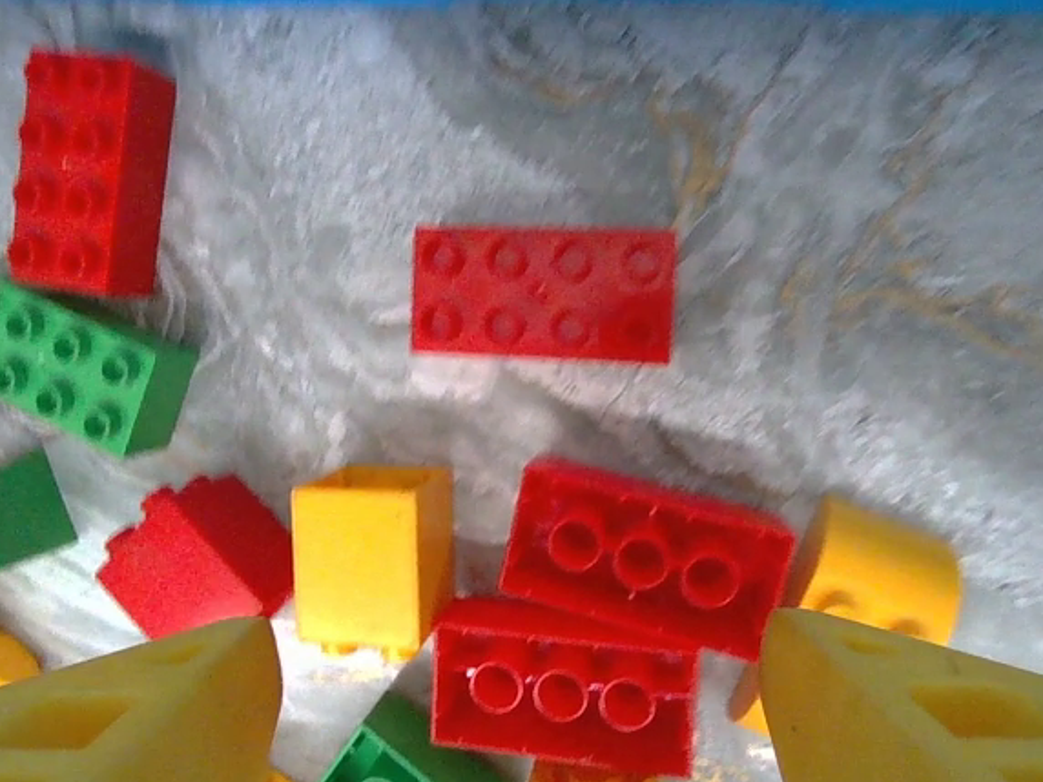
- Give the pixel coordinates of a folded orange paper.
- not in frame
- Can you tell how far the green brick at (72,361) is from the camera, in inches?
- 7.5 inches
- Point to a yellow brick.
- (369,560)
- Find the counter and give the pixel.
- (876,216)
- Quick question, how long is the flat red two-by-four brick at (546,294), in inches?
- 2.5 inches
